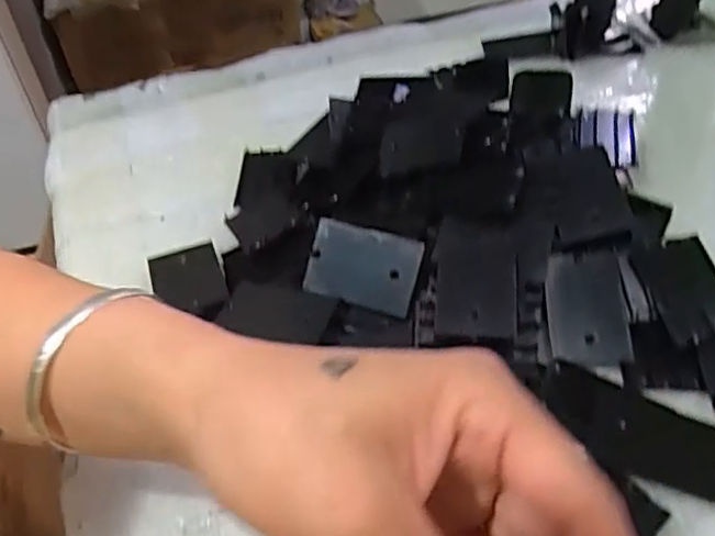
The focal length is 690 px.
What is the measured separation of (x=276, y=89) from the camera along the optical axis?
1.640ft

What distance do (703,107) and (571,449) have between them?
1.203ft

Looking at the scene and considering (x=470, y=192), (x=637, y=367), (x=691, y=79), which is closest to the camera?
(x=637, y=367)

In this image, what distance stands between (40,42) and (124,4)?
252 mm

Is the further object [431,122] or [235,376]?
[431,122]

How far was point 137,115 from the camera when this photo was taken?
0.49m

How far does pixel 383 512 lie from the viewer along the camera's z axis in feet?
0.51

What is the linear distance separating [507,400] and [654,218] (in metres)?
0.21

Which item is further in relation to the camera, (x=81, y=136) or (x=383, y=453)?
(x=81, y=136)

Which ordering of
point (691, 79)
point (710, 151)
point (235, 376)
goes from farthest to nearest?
point (691, 79) → point (710, 151) → point (235, 376)

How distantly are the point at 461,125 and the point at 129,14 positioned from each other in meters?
1.18

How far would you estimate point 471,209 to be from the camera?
349 mm

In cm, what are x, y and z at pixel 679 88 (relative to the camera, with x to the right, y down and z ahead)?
(21.7, -12.1, 46.5)

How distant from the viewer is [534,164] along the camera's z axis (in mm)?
367

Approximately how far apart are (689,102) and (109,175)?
38.0 cm

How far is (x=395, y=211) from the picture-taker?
365 millimetres

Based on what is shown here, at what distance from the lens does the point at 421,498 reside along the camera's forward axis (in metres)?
0.17

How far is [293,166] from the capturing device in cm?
41.8

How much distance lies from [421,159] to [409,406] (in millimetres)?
226

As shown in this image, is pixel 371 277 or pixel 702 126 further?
pixel 702 126

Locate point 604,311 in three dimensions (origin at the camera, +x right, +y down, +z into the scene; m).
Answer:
(0.115, 0.020, 0.322)

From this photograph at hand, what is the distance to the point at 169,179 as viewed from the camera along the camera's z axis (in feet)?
1.44

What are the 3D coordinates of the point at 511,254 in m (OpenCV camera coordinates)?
(0.074, -0.007, 0.334)
